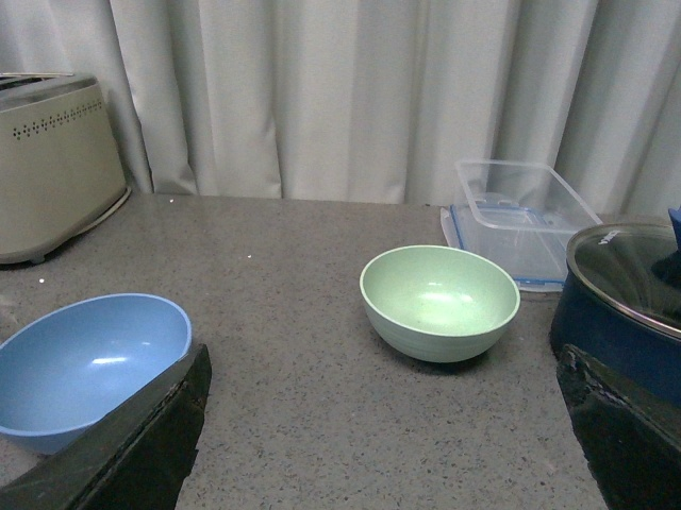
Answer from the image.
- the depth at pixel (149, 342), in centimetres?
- 36.3 cm
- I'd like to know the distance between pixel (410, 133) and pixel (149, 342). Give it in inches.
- 18.0 in
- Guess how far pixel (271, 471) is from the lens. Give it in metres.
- 0.281 m
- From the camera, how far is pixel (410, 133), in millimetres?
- 627 mm
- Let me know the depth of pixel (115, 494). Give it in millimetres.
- 66 mm
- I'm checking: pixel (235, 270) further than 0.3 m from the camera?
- yes
